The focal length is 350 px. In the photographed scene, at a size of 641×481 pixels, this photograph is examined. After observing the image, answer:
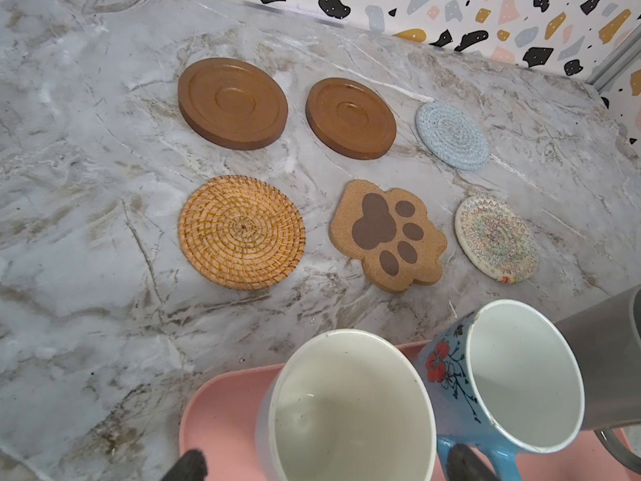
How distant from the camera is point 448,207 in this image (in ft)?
1.309

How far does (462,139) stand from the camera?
0.458 meters

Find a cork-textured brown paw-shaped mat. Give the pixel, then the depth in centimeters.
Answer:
(387, 234), 34.3 centimeters

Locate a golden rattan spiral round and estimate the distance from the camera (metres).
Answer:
(240, 232), 0.298 metres

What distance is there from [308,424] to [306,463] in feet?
0.074

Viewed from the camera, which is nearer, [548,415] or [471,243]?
[548,415]

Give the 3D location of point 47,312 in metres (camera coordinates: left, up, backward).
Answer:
(0.182, -0.046, -0.232)

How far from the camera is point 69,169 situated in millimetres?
286

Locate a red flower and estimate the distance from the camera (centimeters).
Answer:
[438,362], 20.8 centimeters

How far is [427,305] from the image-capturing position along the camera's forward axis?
325mm

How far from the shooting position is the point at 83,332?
233 mm

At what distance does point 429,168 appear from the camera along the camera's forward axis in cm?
42.1

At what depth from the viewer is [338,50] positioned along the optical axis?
1.562 feet

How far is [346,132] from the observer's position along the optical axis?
1.295 ft

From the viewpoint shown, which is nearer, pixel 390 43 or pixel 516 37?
pixel 390 43

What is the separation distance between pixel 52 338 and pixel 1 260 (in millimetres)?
64

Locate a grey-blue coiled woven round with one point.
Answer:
[452, 135]

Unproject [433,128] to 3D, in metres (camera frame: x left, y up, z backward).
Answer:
(-0.143, 0.130, -0.449)

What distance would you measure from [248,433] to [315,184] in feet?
0.724

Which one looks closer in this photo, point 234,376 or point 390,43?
point 234,376

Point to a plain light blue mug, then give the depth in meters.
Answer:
[350, 427], 0.225 meters

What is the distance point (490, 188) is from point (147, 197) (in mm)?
385
